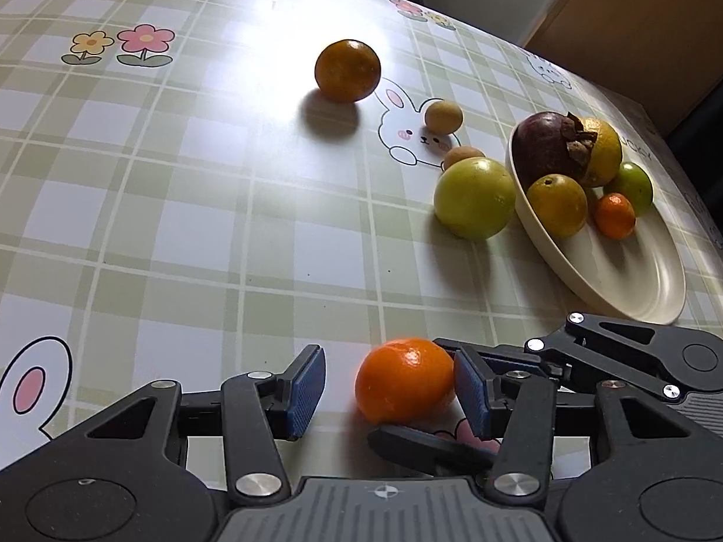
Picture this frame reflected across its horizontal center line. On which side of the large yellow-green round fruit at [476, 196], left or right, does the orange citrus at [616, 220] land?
Right

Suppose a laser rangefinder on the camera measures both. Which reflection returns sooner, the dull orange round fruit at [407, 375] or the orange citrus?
The dull orange round fruit

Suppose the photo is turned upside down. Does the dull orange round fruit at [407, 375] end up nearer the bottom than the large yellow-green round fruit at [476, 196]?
No

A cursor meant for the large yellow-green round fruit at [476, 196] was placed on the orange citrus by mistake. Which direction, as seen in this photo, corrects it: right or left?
Left

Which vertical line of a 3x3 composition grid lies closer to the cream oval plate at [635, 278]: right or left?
Right

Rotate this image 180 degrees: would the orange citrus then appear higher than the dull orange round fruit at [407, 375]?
No

